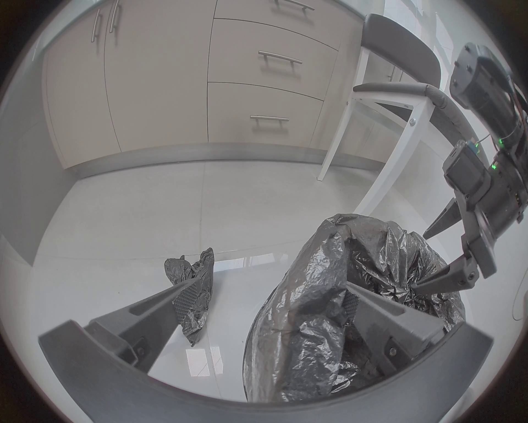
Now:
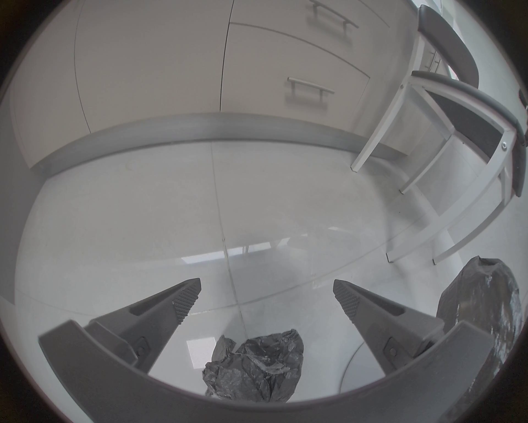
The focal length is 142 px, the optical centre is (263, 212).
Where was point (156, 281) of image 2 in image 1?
[158, 238]
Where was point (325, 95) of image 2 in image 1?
[284, 122]
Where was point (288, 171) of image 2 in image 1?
[255, 182]
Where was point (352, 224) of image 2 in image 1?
[298, 217]
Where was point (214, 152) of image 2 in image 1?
[205, 169]
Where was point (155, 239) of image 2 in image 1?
[162, 218]
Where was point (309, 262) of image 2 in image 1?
[251, 237]
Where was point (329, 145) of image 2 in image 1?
[301, 160]
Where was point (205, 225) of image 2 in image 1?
[191, 212]
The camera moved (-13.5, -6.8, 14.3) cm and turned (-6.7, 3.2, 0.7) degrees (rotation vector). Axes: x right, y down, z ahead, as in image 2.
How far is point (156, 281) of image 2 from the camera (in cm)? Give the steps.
In image 1: (158, 238)
Lens distortion: too large to triangulate
Estimated depth: about 17.0 cm
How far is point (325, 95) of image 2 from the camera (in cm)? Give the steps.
In image 1: (284, 122)
Lens distortion: too large to triangulate
Estimated depth: about 33.3 cm
